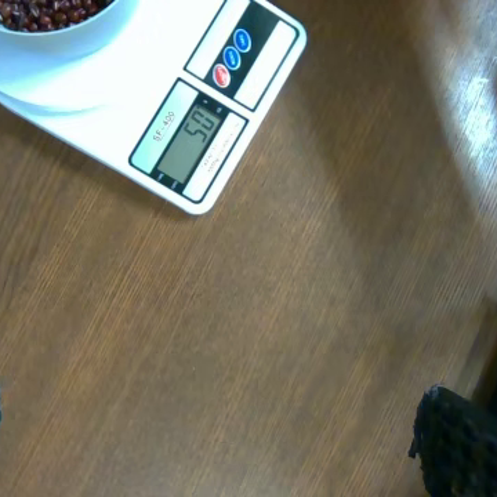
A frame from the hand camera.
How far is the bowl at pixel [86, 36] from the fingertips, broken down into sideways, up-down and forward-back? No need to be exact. 72 mm left, 69 mm up, 208 mm forward.
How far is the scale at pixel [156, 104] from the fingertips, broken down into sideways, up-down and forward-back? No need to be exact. 38 mm left, 28 mm up, 237 mm forward.
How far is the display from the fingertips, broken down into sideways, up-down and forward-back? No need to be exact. 14 mm left, 8 mm up, 229 mm forward.
